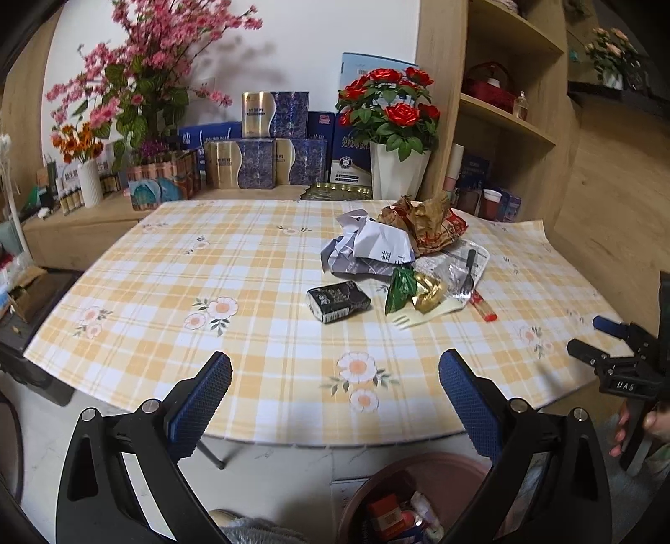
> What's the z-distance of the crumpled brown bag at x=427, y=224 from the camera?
14.6 inches
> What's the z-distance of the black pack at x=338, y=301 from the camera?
11.6 inches
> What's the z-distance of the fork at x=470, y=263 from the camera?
15.0 inches
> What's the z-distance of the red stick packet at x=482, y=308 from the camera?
13.0 inches
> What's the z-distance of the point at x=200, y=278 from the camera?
13.2 inches
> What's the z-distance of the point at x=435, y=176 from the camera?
25.2 inches
